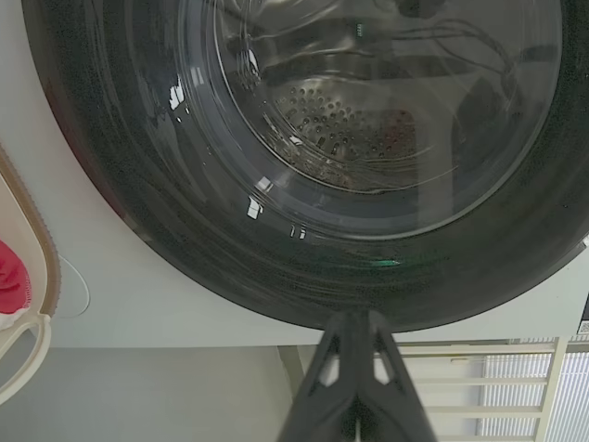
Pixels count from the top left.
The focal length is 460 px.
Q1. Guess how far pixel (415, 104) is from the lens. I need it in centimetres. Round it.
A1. 41 centimetres

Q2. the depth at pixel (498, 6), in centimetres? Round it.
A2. 34 centimetres

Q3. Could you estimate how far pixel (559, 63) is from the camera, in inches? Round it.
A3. 13 inches

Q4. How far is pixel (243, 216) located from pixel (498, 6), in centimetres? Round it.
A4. 28 centimetres

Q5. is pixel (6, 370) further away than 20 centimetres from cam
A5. yep

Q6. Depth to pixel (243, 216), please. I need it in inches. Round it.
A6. 17 inches

